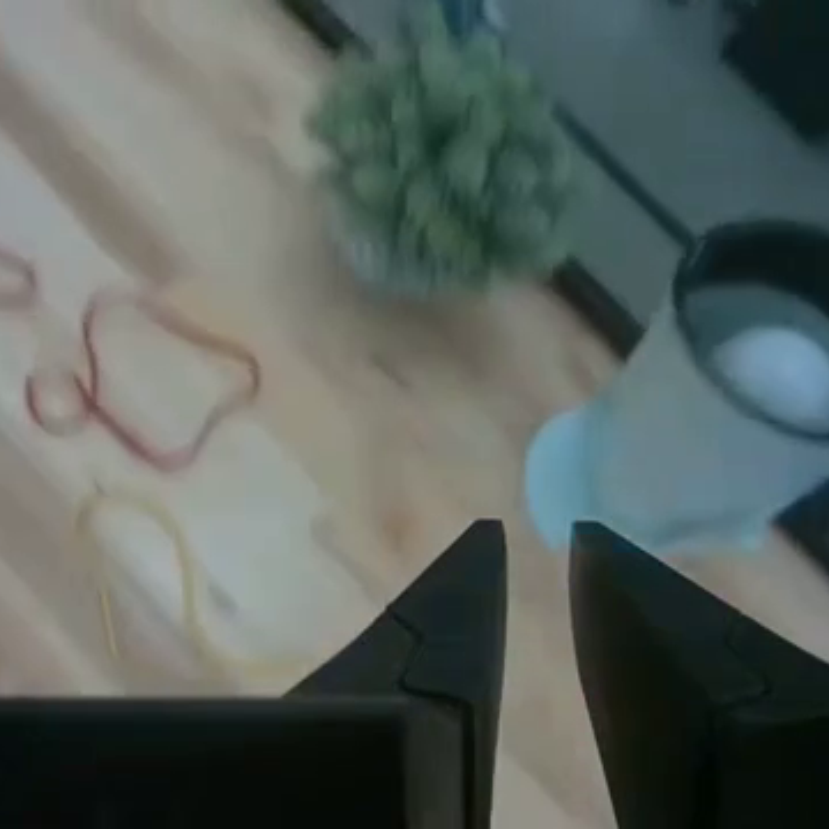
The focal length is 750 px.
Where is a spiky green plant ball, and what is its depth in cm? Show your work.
Location: (436, 130)
Opposite edges: (348, 231), (545, 98)
Apparent span = sqrt((545 - 348)**2 + (231 - 98)**2) = 238 px
Real span ~ 12.1 cm
Depth = focal length * real span / apparent span = 750 * 12.1 / 238 = 38.1 cm
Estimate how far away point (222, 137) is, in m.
0.46
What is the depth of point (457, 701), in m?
0.06
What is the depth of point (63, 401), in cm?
35.4
